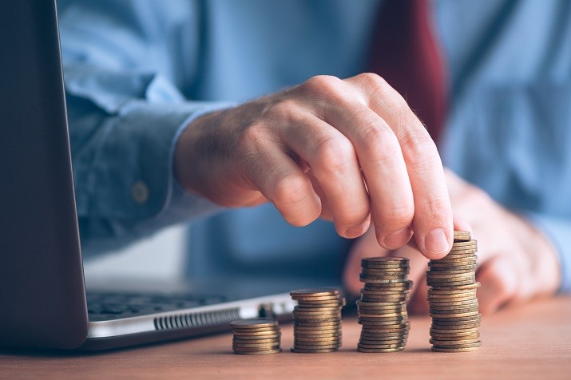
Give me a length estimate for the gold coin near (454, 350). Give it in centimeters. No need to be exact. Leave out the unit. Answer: 2
